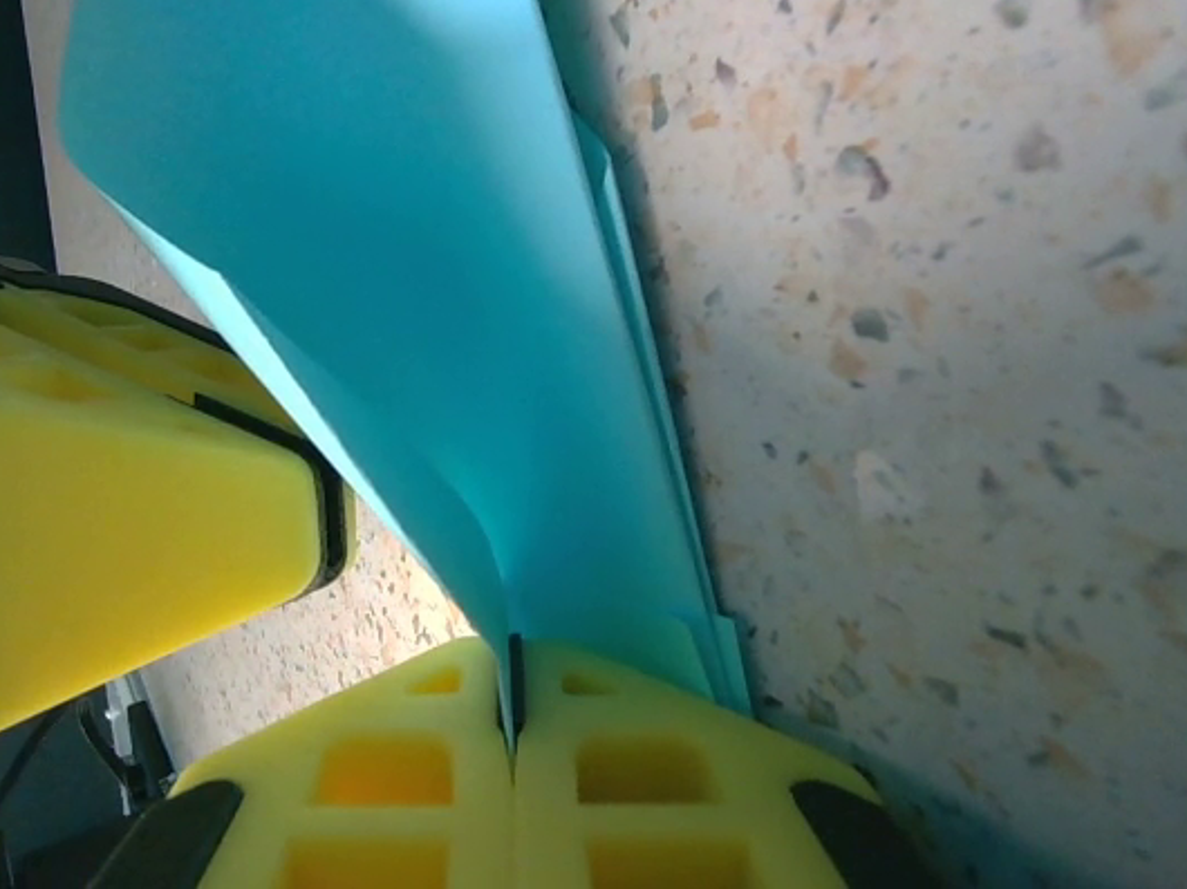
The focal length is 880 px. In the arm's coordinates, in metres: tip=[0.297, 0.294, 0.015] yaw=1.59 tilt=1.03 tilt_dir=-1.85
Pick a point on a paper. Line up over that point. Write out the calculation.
Paper: pixel (388, 260)
Where the gripper would land: (588, 659)
Error right in the image: about -0.022 m
Error up in the image: about 0.043 m
Image right, in the arm's axes = (cos(yaw), sin(yaw)) = (cos(1.59), sin(1.59)) = (-0.019, 1.000)
Image up, in the arm's axes = (-sin(yaw), cos(yaw)) = (-1.000, -0.019)
Move = error right * image right + error up * image up = -0.022 * (-0.019, 1.000) + 0.043 * (-1.000, -0.019) = (-0.043, -0.023) m
Target = tip + move = (0.297, 0.294) + (-0.043, -0.023) = (0.254, 0.271) m
Distance to move = sqrt((-0.043)^2 + (-0.023)^2) = 0.049 m
Already lined up (within 0.02 m)? 0.049 >= 0.02, so no
